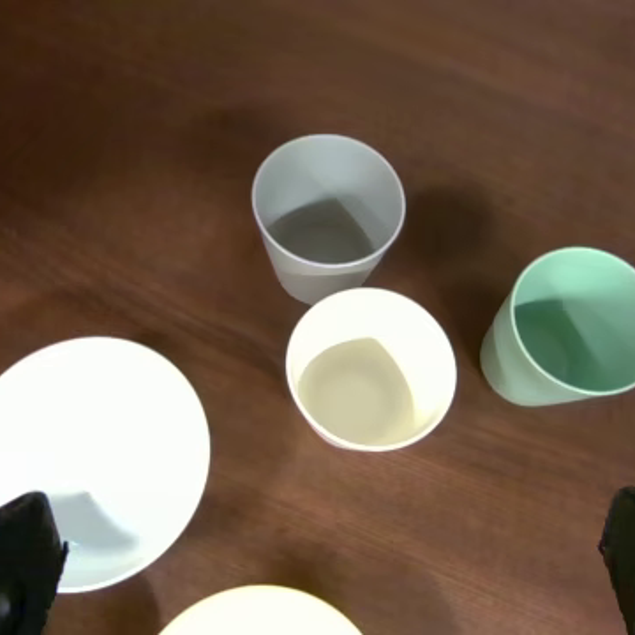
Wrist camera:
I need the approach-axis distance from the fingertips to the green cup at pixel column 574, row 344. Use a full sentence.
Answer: Only counting the approach direction, the green cup at pixel column 574, row 344 is forward of the fingertip plane by 23.4 centimetres.
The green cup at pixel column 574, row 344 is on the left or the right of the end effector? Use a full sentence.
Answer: The green cup at pixel column 574, row 344 is positioned to the gripper's right.
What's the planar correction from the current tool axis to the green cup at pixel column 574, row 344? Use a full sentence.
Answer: To line the gripper up with the green cup at pixel column 574, row 344 in its own frame, it should move 14.3 centimetres right and 9.4 centimetres down.
